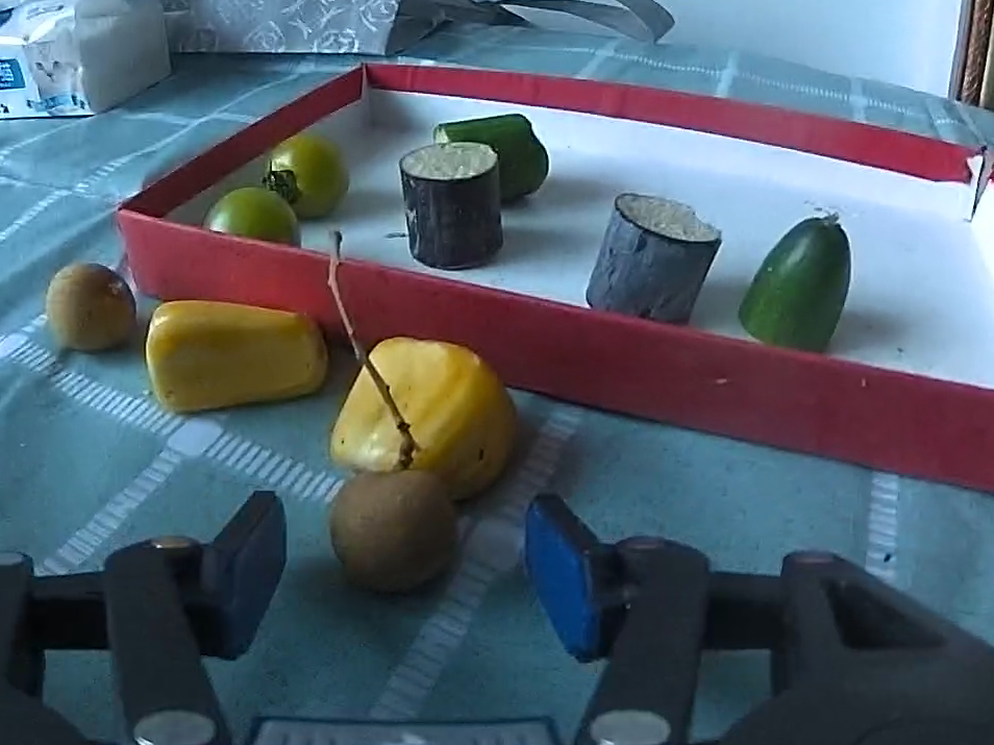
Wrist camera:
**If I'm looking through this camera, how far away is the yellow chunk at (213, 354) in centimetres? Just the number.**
20.5

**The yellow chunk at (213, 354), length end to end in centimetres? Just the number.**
5.0

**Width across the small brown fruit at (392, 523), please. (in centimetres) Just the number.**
2.6

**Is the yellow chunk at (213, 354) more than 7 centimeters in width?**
no

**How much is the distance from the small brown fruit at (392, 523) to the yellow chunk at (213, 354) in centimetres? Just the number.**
7.8

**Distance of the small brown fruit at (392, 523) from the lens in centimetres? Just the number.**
15.3

